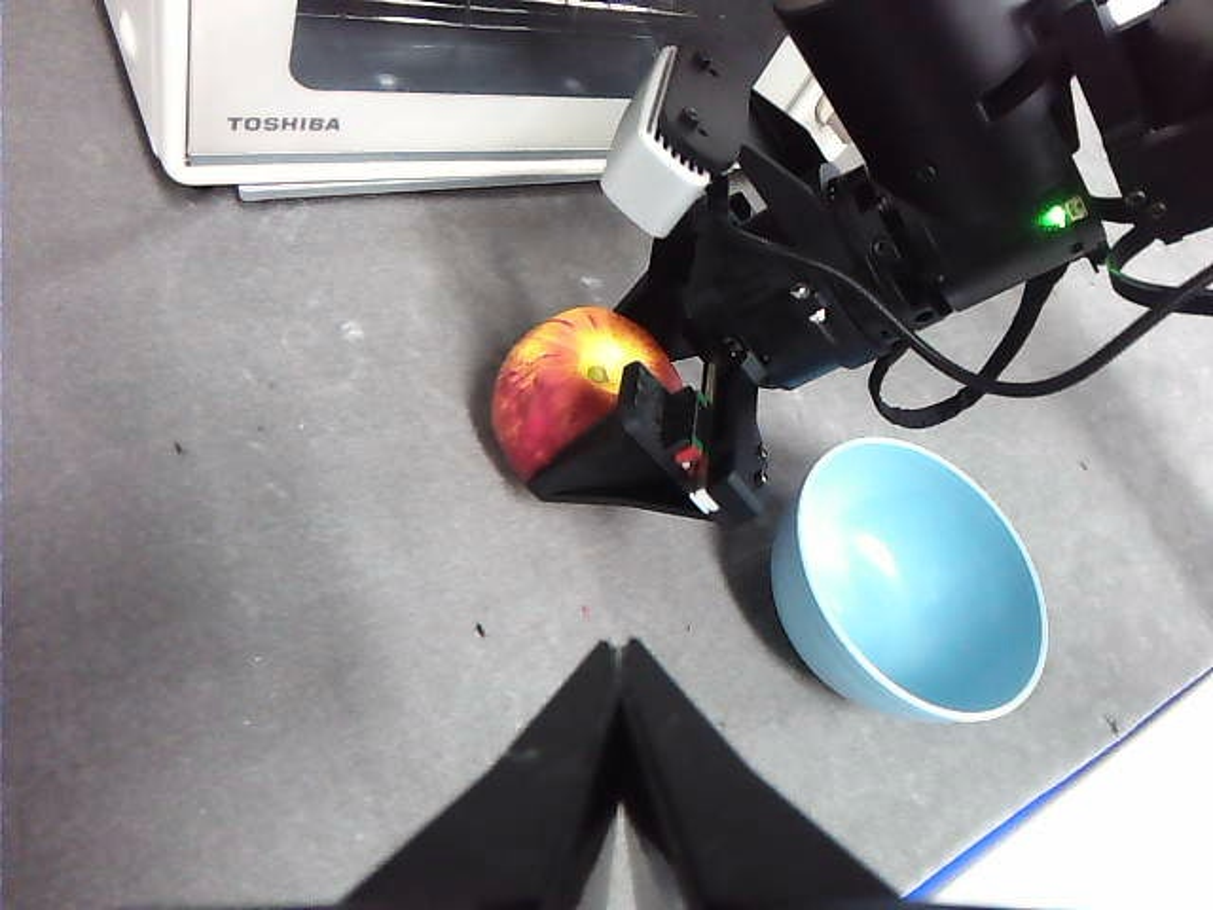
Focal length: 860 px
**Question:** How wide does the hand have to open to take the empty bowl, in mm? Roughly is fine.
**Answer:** 116 mm

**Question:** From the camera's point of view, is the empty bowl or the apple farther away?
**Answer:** the empty bowl

